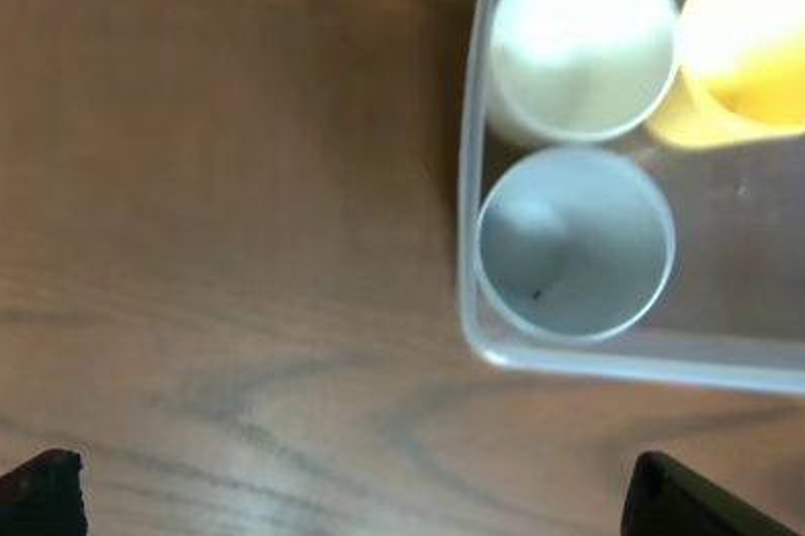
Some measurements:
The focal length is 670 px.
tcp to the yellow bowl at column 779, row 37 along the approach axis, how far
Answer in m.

0.229

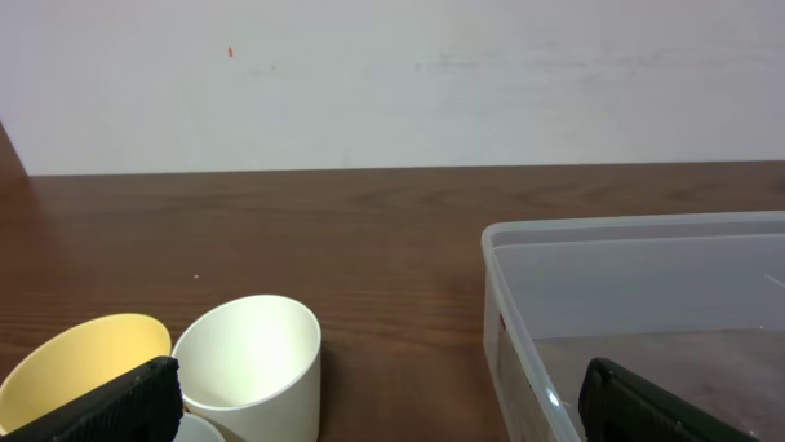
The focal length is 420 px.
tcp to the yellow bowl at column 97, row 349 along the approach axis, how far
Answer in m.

0.111

